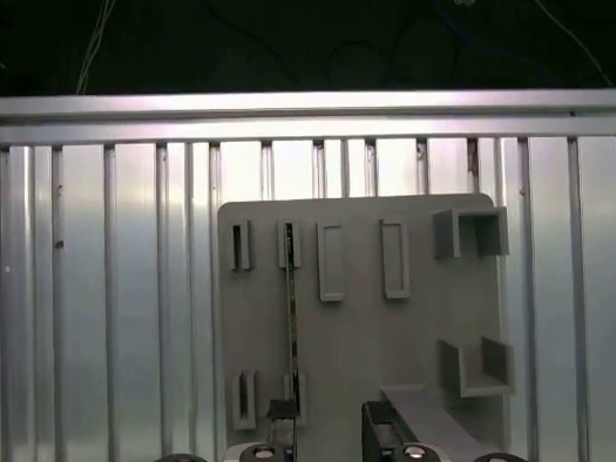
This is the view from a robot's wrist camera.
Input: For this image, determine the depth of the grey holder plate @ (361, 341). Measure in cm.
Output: 34.2 centimeters or so.
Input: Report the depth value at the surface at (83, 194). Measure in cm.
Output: Approximately 34.8 centimeters.
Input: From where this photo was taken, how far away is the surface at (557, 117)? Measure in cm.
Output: About 36.7 centimeters.
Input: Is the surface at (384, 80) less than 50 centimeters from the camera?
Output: no
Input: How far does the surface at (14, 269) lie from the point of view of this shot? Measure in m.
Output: The surface at (14, 269) sits about 0.341 meters away.
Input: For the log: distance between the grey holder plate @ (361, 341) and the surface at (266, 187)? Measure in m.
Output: About 0.137 meters.
